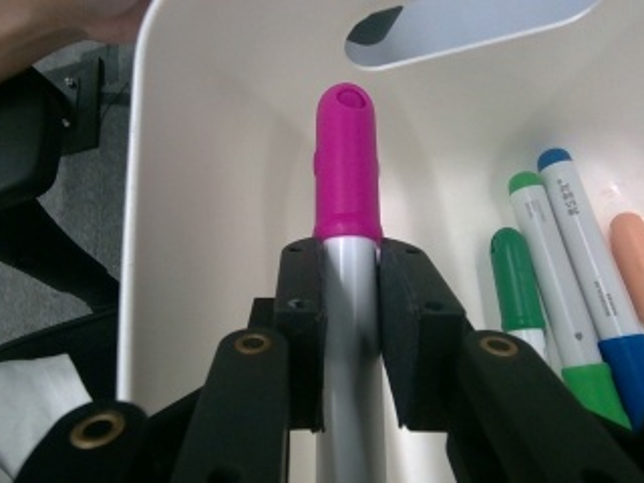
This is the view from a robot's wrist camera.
the surface at (347, 31) distance from lens: 5.5 inches
closer one (the surface at (439, 149), the surface at (188, 196)): the surface at (188, 196)
the surface at (379, 143) observed depth: 7.8 inches
more distant: the surface at (288, 176) or the surface at (99, 63): the surface at (99, 63)
